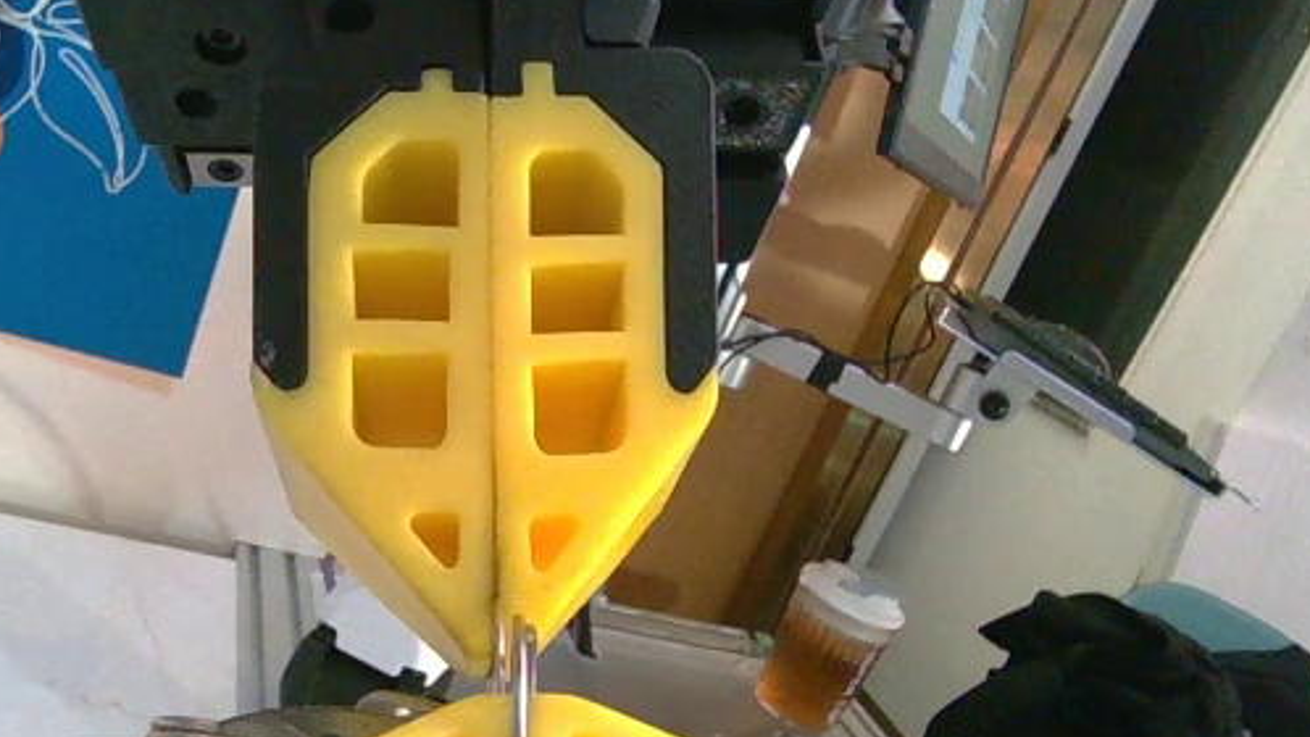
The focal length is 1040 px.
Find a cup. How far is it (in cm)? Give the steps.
Position in the image: (840, 617)
Opposite edges: (773, 711), (865, 580)
Apparent size = √((865 − 773)² + (711 − 580)²) = 160 px
Physical size ≈ 13.8 cm
Depth = focal length × physical size ÷ apparent size = 1040 × 13.8 ÷ 160 = 89.7 cm
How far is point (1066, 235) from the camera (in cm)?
239.8
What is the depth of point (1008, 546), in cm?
224.1
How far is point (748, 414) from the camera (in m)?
1.136
